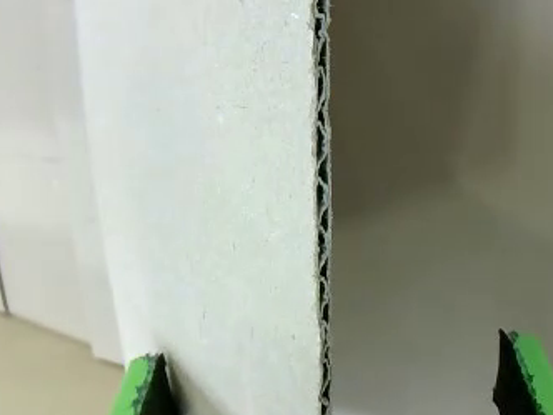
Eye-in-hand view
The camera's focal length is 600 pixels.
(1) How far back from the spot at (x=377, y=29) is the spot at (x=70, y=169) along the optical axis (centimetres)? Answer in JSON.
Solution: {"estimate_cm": 9.2}
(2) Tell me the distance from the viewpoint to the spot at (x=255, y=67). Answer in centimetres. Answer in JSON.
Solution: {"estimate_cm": 9.6}
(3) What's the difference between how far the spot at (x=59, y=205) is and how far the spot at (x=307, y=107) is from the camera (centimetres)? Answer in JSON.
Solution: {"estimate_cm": 25.8}
